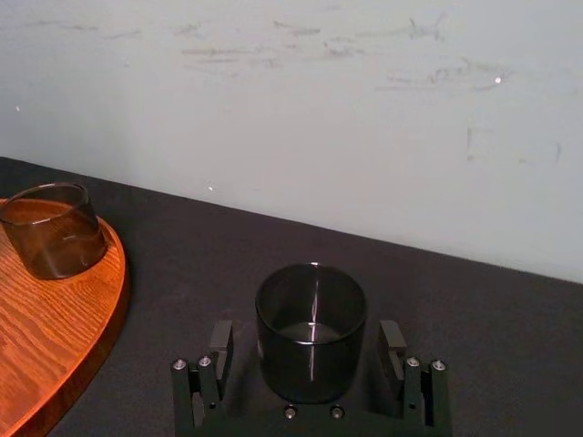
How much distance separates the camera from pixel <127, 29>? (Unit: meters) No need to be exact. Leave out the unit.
0.36
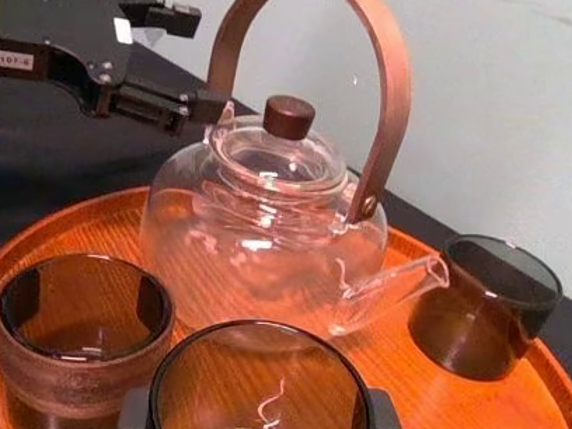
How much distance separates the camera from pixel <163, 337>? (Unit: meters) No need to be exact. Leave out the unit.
0.21
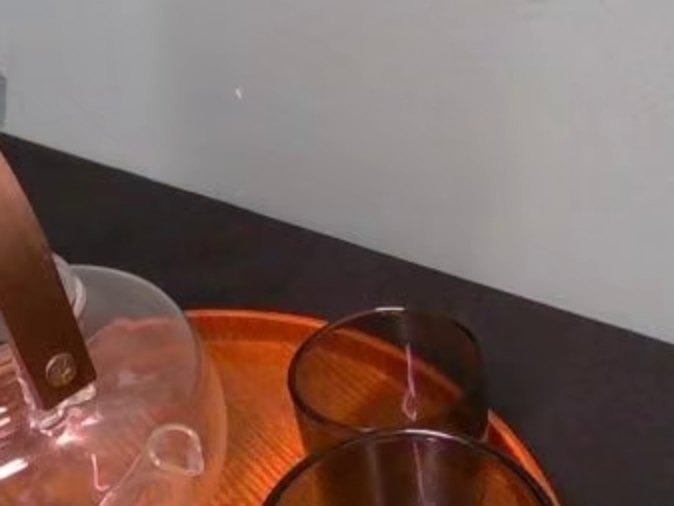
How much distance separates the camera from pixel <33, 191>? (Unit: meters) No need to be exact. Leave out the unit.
0.64
